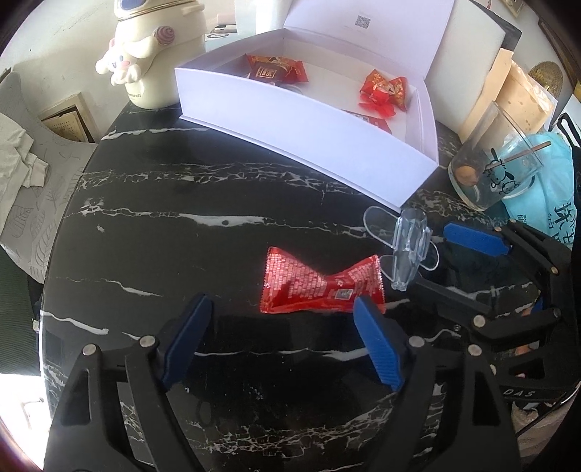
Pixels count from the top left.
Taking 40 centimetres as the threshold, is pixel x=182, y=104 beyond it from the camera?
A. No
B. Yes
A
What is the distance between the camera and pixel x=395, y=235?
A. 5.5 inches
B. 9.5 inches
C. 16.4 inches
A
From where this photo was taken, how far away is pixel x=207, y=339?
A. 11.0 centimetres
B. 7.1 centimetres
A
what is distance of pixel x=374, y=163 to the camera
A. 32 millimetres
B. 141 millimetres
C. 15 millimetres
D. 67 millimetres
B
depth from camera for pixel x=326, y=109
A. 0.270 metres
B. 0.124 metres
B
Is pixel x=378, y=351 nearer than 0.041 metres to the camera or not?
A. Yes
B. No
B
